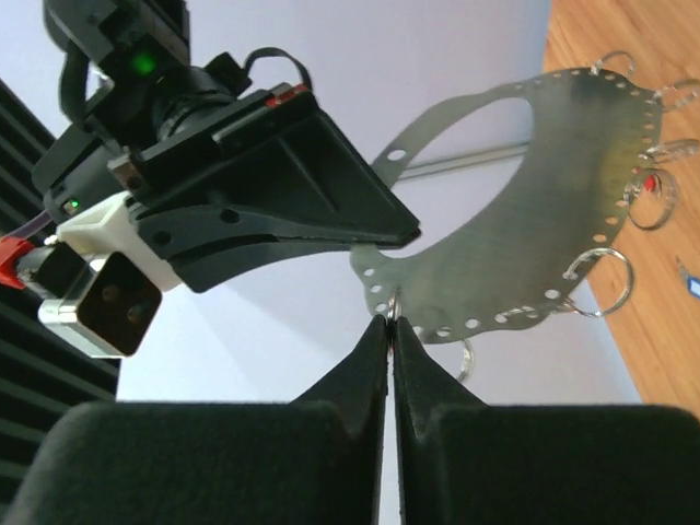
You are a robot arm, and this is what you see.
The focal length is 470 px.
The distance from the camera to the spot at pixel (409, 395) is 85 mm.
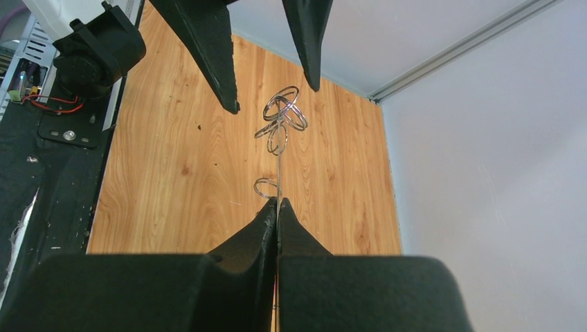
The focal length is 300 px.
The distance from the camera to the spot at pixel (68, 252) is 374 mm.
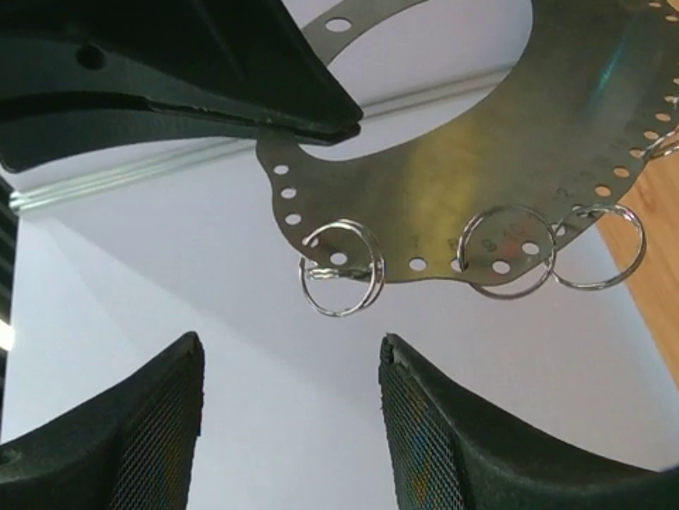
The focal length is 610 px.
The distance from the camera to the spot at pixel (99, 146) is 201 mm.
